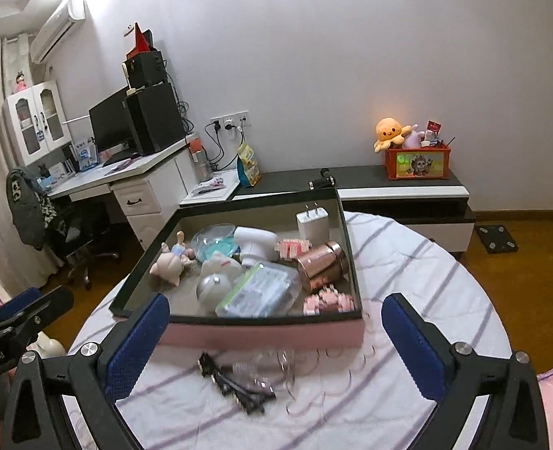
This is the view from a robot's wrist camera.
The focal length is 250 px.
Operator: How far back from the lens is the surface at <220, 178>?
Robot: 138.1 cm
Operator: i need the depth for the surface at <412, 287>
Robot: 25.7 cm
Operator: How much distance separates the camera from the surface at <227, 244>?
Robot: 33.8 cm
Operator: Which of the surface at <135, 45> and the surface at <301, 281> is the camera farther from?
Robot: the surface at <135, 45>
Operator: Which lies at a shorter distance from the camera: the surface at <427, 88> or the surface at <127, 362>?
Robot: the surface at <127, 362>
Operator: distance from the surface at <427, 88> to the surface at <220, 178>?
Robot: 125.2 cm
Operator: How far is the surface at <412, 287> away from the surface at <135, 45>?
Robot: 155.4 cm
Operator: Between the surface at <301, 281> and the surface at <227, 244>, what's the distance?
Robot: 11.7 cm
